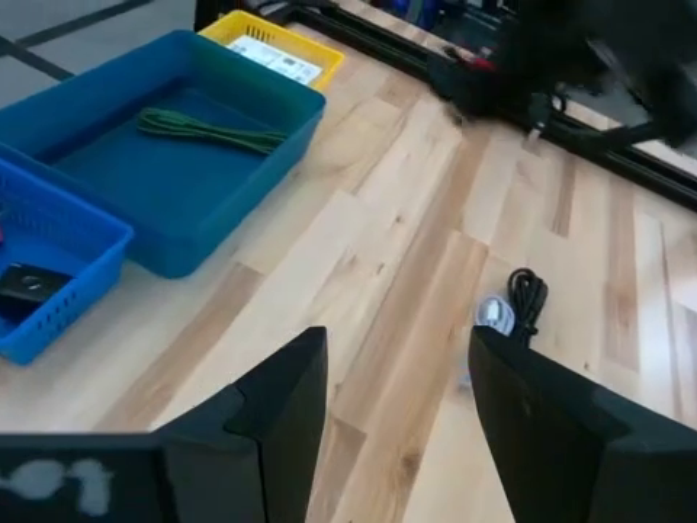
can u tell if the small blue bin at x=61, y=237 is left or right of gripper left
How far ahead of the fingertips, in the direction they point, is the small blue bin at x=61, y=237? 9.6 inches
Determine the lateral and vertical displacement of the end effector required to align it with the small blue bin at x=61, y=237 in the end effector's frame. 9.4 inches to the left / 1.8 inches down
